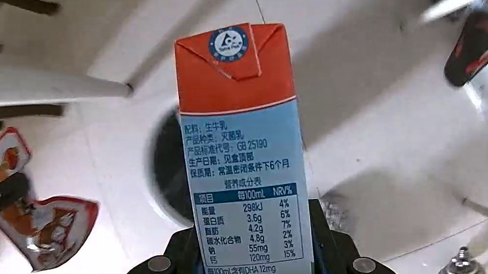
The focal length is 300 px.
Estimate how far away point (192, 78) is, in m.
0.087
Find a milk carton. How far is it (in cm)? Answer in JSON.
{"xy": [246, 169], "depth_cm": 8.7}
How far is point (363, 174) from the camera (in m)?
0.687
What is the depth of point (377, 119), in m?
0.674
